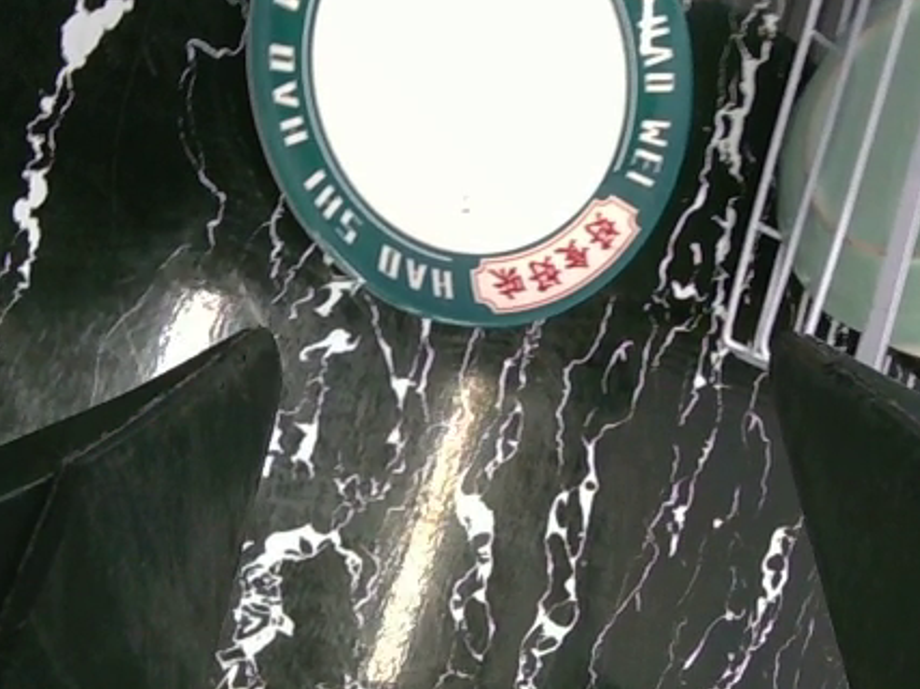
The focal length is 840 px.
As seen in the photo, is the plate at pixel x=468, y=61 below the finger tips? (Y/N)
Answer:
N.
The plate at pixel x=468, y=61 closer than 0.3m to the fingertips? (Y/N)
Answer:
Y.
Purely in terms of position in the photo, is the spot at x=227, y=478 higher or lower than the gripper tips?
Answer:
Lower.
